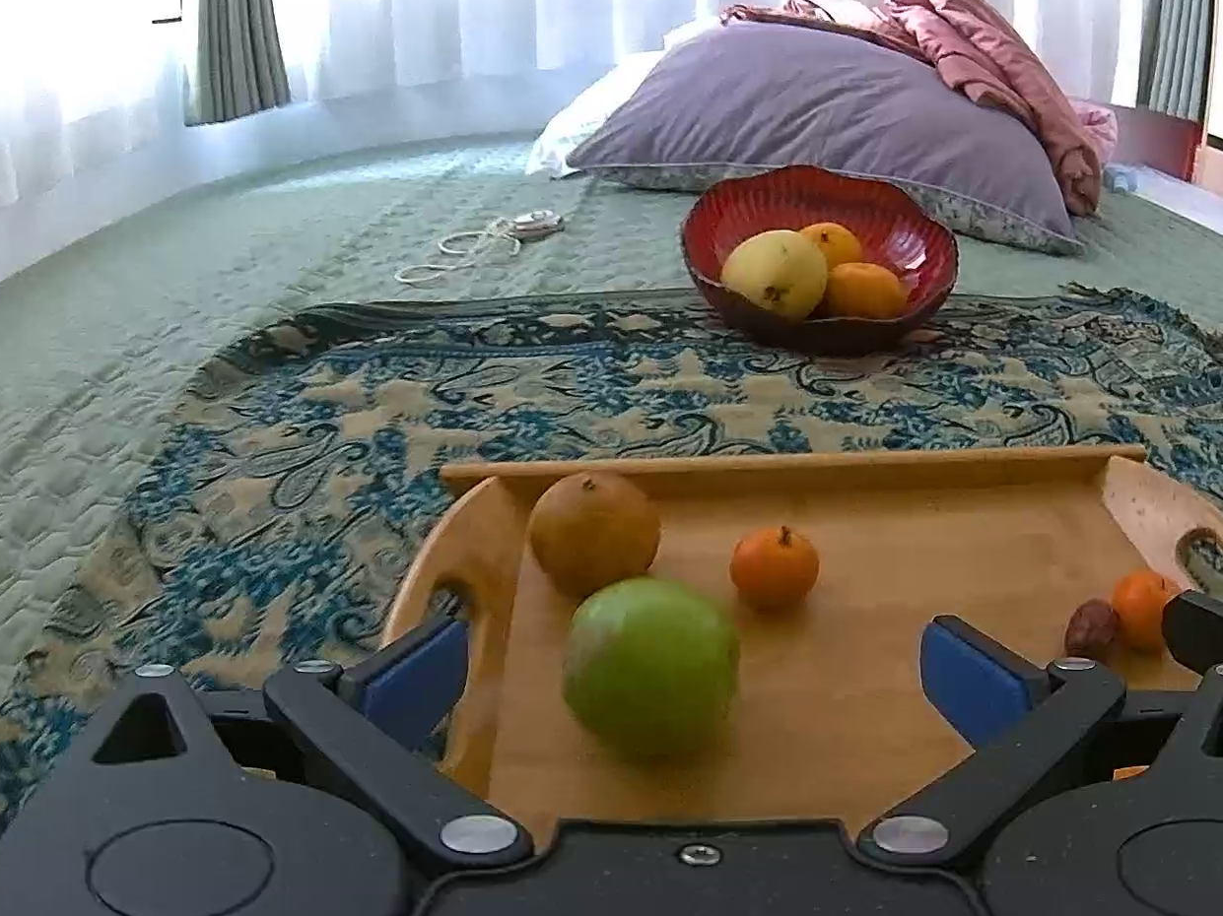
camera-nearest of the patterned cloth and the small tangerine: the small tangerine
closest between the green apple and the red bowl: the green apple
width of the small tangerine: 1.4 inches
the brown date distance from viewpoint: 9.9 inches
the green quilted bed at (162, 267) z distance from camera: 30.9 inches
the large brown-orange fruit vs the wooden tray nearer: the large brown-orange fruit
